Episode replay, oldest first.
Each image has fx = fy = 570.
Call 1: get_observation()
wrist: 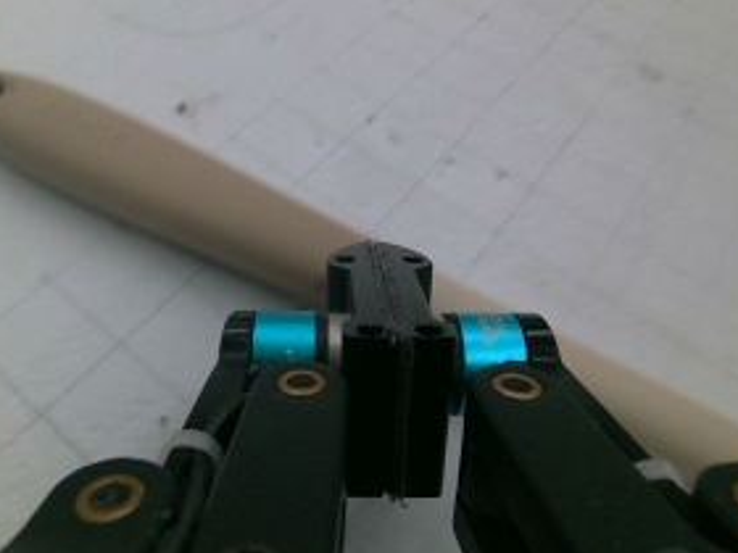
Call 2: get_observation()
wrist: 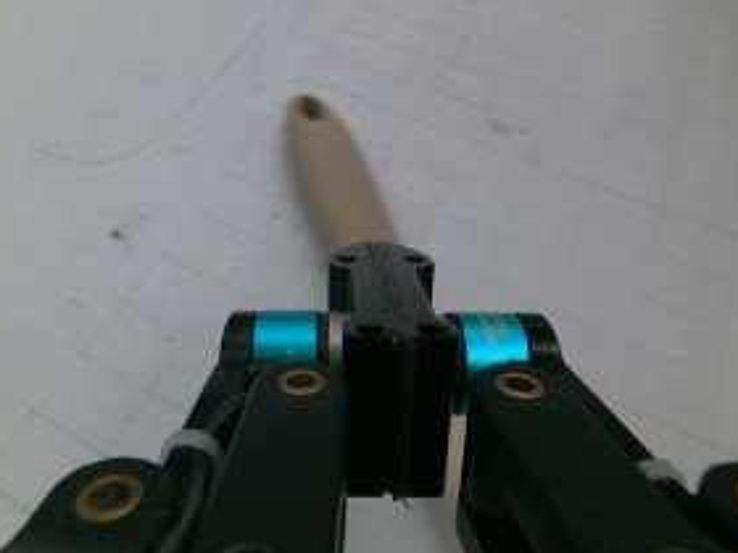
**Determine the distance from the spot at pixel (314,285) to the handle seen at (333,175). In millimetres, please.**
40

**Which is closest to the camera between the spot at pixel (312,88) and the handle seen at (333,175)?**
handle seen at (333,175)

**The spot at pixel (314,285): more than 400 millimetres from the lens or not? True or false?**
False

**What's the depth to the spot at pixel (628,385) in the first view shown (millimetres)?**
109

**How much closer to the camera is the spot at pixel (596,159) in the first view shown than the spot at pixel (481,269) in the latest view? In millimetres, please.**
25

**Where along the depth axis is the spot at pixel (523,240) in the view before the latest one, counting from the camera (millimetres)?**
145

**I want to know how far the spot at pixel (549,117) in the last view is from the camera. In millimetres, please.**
232

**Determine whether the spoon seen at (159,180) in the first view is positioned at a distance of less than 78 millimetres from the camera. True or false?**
False

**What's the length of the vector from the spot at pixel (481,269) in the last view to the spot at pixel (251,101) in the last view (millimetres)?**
111

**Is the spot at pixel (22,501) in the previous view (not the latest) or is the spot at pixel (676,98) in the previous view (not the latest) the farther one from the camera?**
spot at pixel (676,98) in the previous view (not the latest)

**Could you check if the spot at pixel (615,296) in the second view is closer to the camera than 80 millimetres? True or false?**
False

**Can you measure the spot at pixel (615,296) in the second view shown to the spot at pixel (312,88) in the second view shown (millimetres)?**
136

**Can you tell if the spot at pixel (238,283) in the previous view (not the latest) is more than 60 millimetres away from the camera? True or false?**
True

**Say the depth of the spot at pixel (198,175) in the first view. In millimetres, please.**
110

